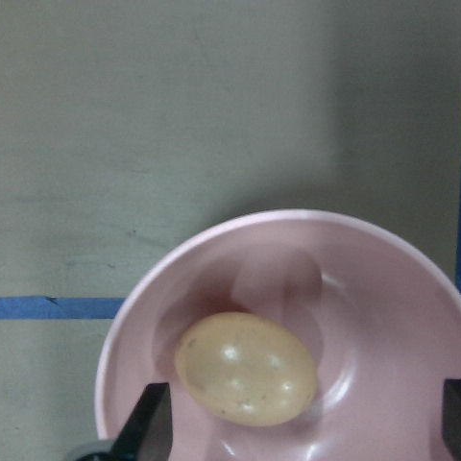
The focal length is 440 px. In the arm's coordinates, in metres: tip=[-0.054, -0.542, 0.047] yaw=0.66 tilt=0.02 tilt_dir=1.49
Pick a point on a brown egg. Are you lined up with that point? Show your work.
Brown egg: at (247, 370)
Going straight down, the gripper lands at: (299, 374)
Error right in the image ≈ -0.020 m
Error up in the image ≈ 0.003 m
Image right, in the arm's axes = (cos(yaw), sin(yaw)) = (cos(0.66), sin(0.66)) = (0.790, 0.613)
Image up, in the arm's axes = (-sin(yaw), cos(yaw)) = (-0.613, 0.790)
Move = error right × image right + error up × image up = -0.020 × (0.790, 0.613) + 0.003 × (-0.613, 0.790) = (-0.018, -0.010) m
Target = tip + move = (-0.054, -0.542) + (-0.018, -0.010) = (-0.072, -0.552) m
Length of the move = √((-0.018)² + (-0.010)²) = 0.021 m
Lined up (within 0.02 m)? 0.021 ≥ 0.02, so no
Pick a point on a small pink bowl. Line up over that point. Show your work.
Small pink bowl: at (410, 288)
Going straight down, the gripper lands at: (299, 374)
Error right in the image ≈ 0.040 m
Error up in the image ≈ 0.036 m
Image right, in the arm's axes = (cos(yaw), sin(yaw)) = (cos(0.66), sin(0.66)) = (0.790, 0.613)
Image up, in the arm's axes = (-sin(yaw), cos(yaw)) = (-0.613, 0.790)
Move = error right × image right + error up × image up = 0.040 × (0.790, 0.613) + 0.036 × (-0.613, 0.790) = (0.010, 0.053) m
Target = tip + move = (-0.054, -0.542) + (0.010, 0.053) = (-0.044, -0.489) m
Length of the move = √(0.010² + 0.053²) = 0.054 m
Lined up to begin with (within 0.02 m)? 0.054 ≥ 0.02, so no
